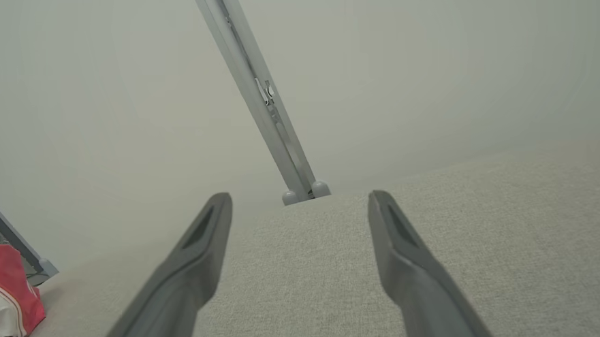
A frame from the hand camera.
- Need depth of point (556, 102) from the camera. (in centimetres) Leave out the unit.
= 60.6
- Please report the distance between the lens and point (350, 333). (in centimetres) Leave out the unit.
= 24.5
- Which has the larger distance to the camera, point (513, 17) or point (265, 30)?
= point (265, 30)
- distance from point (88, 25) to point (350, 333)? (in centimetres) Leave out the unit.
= 79.7
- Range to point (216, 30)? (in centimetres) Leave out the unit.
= 67.0
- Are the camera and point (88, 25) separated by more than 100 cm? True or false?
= False
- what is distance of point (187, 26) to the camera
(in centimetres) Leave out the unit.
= 67.3
